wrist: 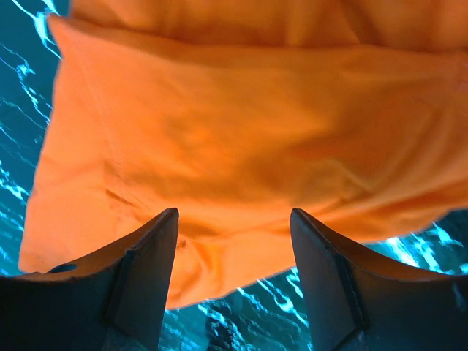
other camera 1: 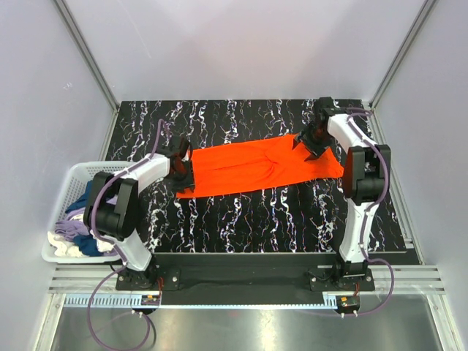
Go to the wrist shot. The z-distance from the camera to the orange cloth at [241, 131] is 16.9 cm.
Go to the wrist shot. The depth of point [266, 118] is 15.8 cm.
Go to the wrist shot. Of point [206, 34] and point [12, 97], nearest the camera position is point [206, 34].
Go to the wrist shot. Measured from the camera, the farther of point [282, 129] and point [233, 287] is point [233, 287].
